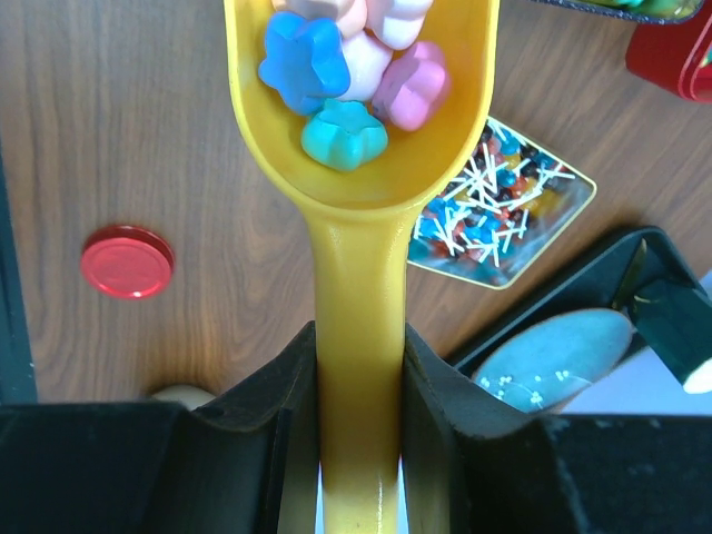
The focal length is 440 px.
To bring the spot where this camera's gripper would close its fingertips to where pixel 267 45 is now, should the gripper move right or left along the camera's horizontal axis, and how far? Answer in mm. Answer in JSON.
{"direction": "left", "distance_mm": 21}

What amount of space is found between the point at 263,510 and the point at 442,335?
0.44 m

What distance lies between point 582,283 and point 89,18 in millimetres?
484

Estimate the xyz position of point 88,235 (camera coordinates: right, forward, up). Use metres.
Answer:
(-0.201, 0.315, 0.028)

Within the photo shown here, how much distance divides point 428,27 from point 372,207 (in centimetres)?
4.9

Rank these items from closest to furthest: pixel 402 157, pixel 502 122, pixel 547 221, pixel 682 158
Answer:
pixel 402 157, pixel 502 122, pixel 547 221, pixel 682 158

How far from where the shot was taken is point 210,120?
0.28 metres

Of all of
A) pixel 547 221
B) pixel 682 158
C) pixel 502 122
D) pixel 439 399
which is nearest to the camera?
pixel 439 399

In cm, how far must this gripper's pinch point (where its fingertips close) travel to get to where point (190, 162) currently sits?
21.0

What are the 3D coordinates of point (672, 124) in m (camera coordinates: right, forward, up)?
(0.260, 0.365, 0.127)

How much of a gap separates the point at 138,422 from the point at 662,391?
2.252 feet

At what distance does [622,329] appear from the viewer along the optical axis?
522 millimetres

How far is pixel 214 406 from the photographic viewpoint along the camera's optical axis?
3.01 inches

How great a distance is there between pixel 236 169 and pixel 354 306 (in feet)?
0.78

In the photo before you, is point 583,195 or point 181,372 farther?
point 181,372

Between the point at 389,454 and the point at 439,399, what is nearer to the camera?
the point at 439,399

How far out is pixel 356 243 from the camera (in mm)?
96

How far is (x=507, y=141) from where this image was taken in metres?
0.33

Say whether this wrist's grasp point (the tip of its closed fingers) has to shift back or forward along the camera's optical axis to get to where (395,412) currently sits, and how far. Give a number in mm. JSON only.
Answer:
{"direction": "back", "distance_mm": 42}

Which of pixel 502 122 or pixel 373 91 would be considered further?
pixel 502 122

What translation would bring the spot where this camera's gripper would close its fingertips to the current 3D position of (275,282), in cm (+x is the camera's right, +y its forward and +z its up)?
(-7.7, 23.5, 1.1)

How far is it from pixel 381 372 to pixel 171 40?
0.785ft

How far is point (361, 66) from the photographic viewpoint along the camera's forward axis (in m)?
0.10

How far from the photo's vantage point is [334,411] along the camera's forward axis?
0.11 meters

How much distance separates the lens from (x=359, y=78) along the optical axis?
0.345 ft

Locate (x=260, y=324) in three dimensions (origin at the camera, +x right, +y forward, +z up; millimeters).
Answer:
(-99, 416, -48)

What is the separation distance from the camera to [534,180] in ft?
1.14
